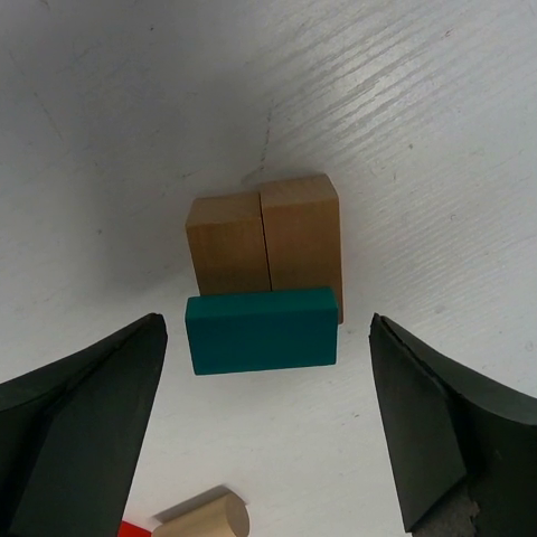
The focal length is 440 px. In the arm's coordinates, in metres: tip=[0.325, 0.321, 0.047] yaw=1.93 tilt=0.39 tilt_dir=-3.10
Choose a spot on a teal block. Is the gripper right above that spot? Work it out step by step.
Teal block: at (262, 330)
Going straight down, the gripper lands at: (266, 323)
Error right in the image: about -0.002 m
Error up in the image: about 0.001 m
Image right, in the arm's axes = (cos(yaw), sin(yaw)) = (cos(1.93), sin(1.93)) = (-0.352, 0.936)
Image up, in the arm's axes = (-sin(yaw), cos(yaw)) = (-0.936, -0.352)
Move = error right * image right + error up * image up = -0.002 * (-0.352, 0.936) + 0.001 * (-0.936, -0.352) = (0.000, -0.002) m
Target = tip + move = (0.325, 0.321) + (0.000, -0.002) = (0.325, 0.319) m
Length of the move = sqrt(0.000^2 + (-0.002)^2) = 0.002 m
Lined up (within 0.02 m)? 0.002 < 0.02, so yes
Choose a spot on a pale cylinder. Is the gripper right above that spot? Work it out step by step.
Pale cylinder: at (204, 517)
Going straight down, the gripper lands at: (266, 323)
Error right in the image: about -0.035 m
Error up in the image: about -0.141 m
Image right, in the arm's axes = (cos(yaw), sin(yaw)) = (cos(1.93), sin(1.93)) = (-0.352, 0.936)
Image up, in the arm's axes = (-sin(yaw), cos(yaw)) = (-0.936, -0.352)
Move = error right * image right + error up * image up = -0.035 * (-0.352, 0.936) + (-0.141) * (-0.936, -0.352) = (0.144, 0.017) m
Target = tip + move = (0.325, 0.321) + (0.144, 0.017) = (0.469, 0.338) m
Length of the move = sqrt(0.144^2 + 0.017^2) = 0.145 m
Lined up (within 0.02 m)? 0.145 >= 0.02, so no
